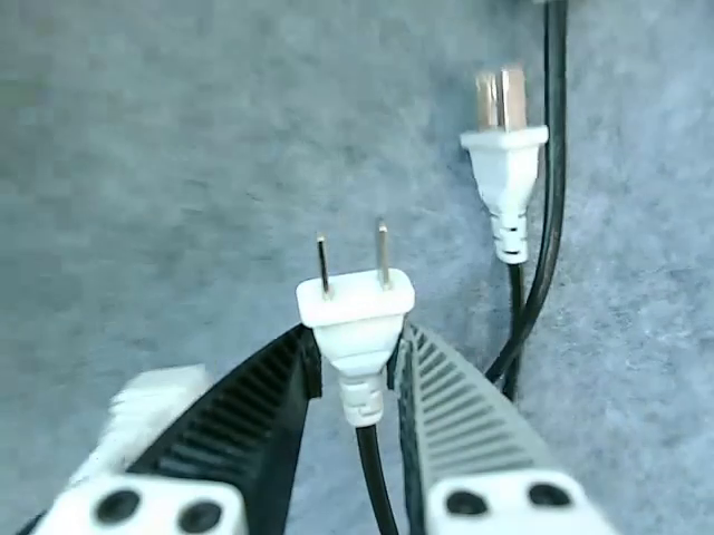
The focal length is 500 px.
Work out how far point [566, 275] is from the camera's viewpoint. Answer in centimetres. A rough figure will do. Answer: About 16 cm.
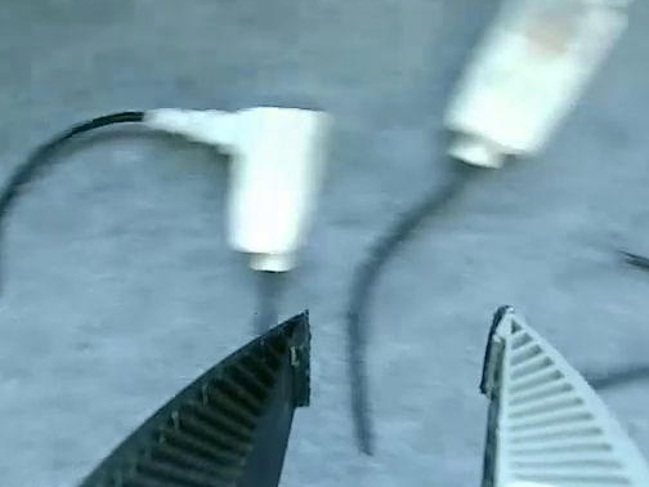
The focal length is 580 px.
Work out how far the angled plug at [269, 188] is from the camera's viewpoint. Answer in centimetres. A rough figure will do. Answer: About 19 cm.
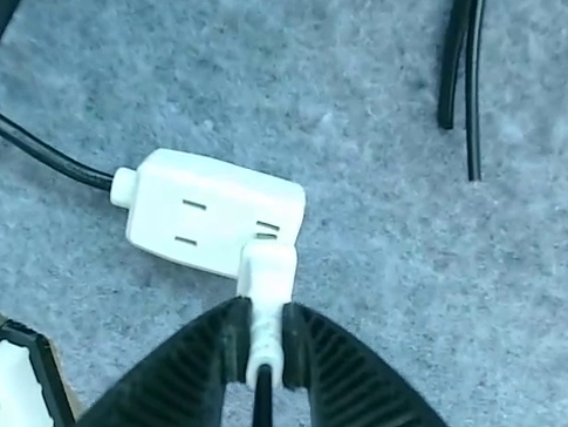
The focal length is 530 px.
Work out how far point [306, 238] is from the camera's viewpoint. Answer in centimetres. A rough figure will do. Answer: About 17 cm.
